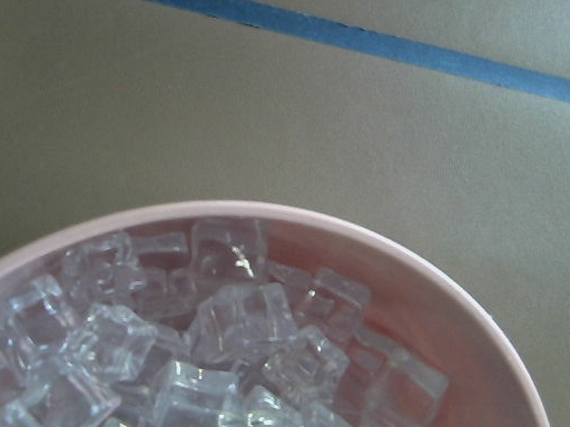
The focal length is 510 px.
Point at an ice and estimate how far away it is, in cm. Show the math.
Location: (31, 321)
Endpoints: (12, 292), (49, 355)
Span in pixels = √((49 − 12)² + (355 − 292)²) = 73 px
Physical span ≈ 2.3 cm
Distance from the camera = focal length × physical span ÷ span in pixels = 510 × 2.3 ÷ 73 = 16.1 cm
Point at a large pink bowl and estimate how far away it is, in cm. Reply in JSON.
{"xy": [491, 408], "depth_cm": 15.7}
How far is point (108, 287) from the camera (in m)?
0.165
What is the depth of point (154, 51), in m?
0.210
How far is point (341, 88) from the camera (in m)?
0.223
